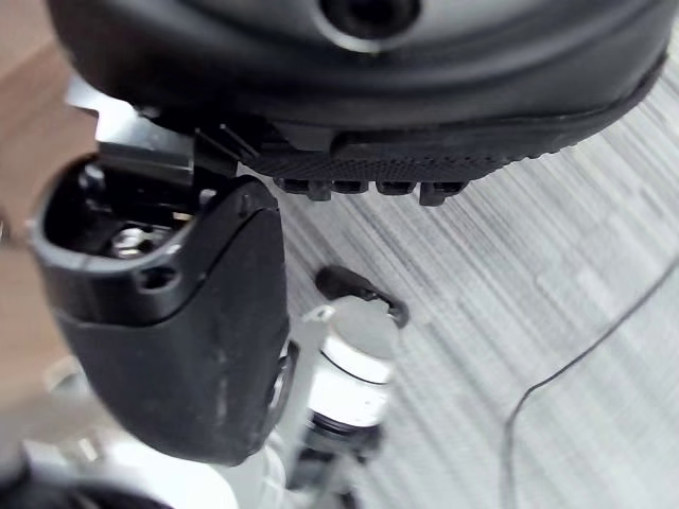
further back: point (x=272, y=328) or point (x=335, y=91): point (x=272, y=328)
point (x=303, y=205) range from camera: 26 in
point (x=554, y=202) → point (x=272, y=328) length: 28 in
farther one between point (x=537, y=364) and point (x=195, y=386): point (x=537, y=364)
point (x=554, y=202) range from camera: 25 in
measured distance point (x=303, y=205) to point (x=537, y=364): 22 in
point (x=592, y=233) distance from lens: 25 in
